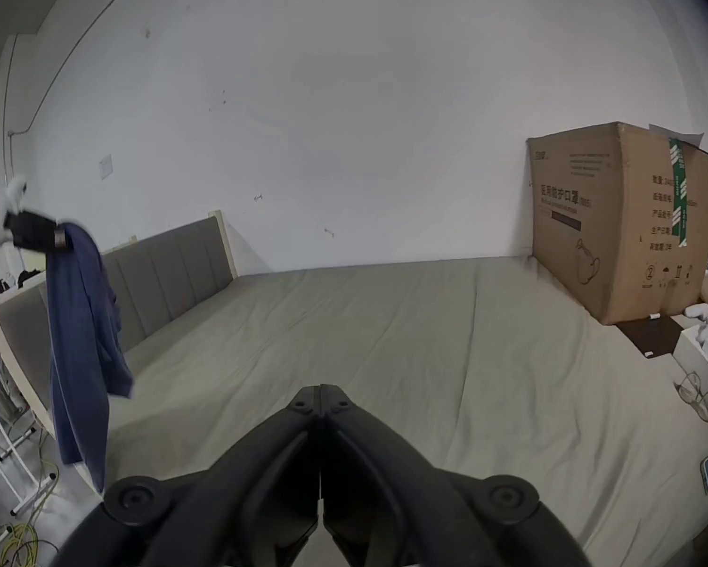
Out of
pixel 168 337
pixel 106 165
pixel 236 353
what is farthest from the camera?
pixel 106 165

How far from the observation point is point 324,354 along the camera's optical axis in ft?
2.036

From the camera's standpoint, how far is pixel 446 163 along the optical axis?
100.5cm

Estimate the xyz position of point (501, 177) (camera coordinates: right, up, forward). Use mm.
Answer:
(635, 434, 976)

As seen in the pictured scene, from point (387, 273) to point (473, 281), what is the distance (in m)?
0.343

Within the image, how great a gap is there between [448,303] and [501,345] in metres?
0.240

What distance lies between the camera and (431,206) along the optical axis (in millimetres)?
1086

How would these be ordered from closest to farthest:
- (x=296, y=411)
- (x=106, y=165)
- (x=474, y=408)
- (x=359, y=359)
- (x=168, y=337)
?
1. (x=296, y=411)
2. (x=474, y=408)
3. (x=359, y=359)
4. (x=168, y=337)
5. (x=106, y=165)

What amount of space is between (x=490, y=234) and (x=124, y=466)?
140.2 cm

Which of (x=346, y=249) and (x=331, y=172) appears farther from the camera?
(x=346, y=249)

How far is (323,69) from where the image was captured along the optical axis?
920 millimetres

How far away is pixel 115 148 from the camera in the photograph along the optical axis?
1.238 m

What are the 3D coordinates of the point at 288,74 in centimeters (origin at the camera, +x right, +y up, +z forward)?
(-26.6, 95.5, 94.9)

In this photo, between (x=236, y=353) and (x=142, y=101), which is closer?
(x=236, y=353)

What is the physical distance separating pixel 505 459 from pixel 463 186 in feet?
3.294

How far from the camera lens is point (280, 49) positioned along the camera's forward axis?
897 millimetres

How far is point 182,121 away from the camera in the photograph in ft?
3.643

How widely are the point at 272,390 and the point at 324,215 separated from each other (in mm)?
869

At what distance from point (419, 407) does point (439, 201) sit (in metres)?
0.885

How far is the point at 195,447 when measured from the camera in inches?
14.41

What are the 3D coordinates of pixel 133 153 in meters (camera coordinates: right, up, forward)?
(-1.457, 0.891, 1.235)

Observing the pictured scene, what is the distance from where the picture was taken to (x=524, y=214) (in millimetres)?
1009

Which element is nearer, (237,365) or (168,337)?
(237,365)
